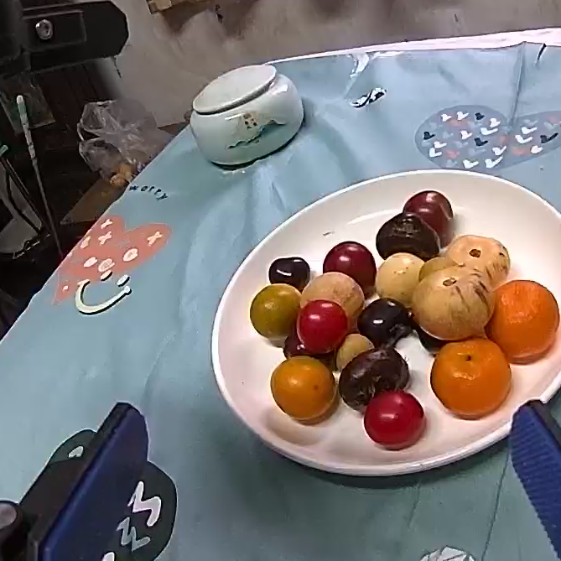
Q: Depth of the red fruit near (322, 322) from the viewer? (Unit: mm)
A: about 304 millimetres
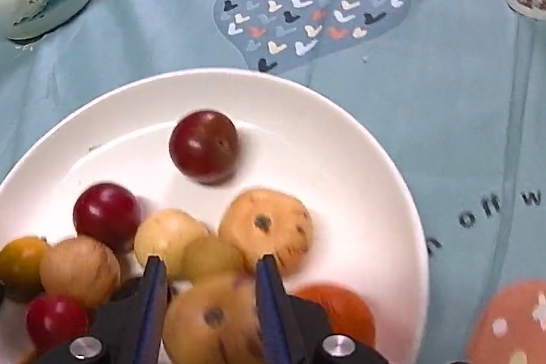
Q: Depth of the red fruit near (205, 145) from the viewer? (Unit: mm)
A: about 219 millimetres
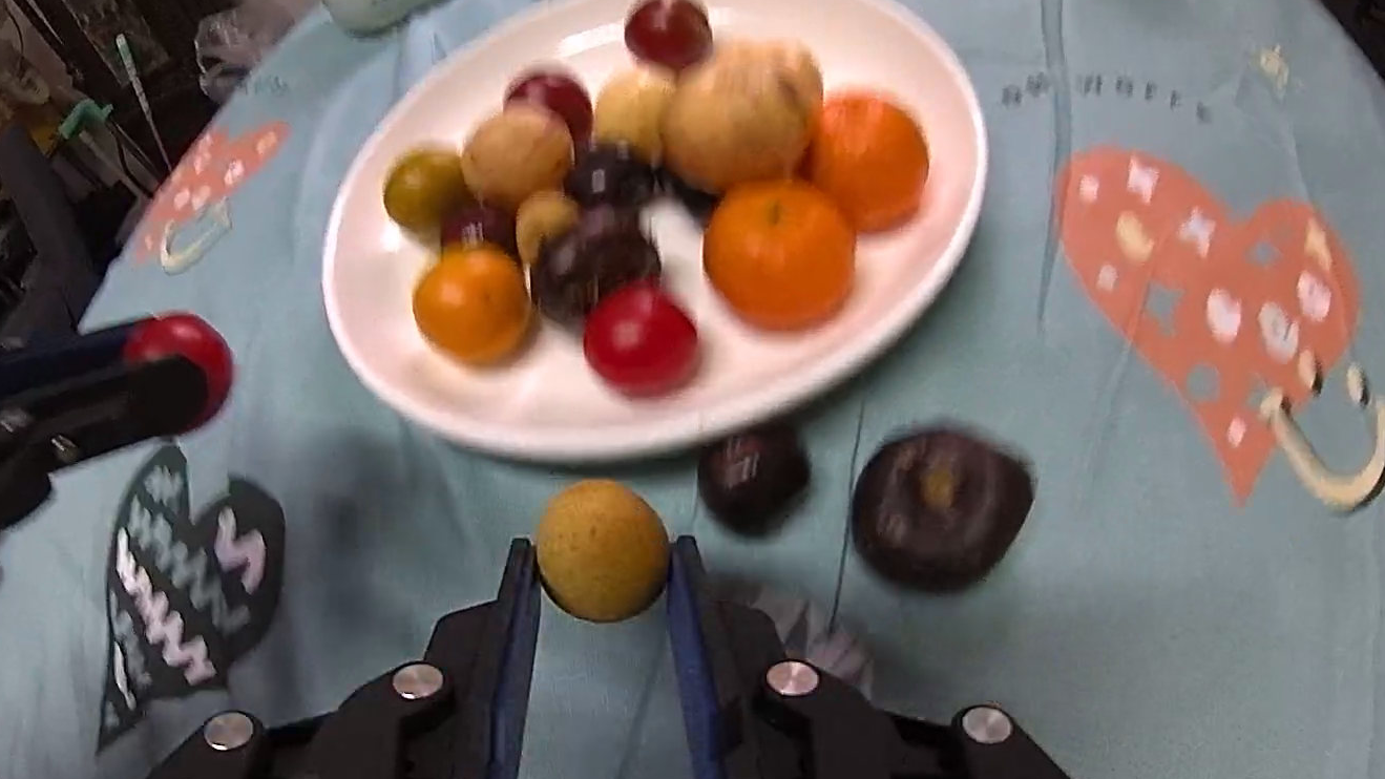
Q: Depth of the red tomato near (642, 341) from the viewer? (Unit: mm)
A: about 174 millimetres
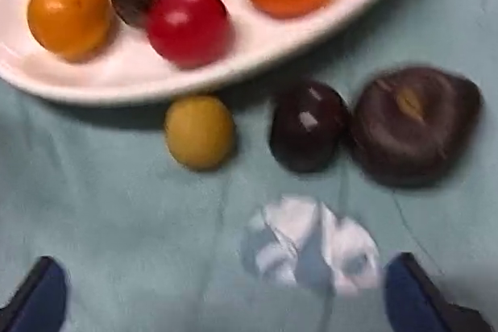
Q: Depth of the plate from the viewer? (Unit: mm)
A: about 215 millimetres
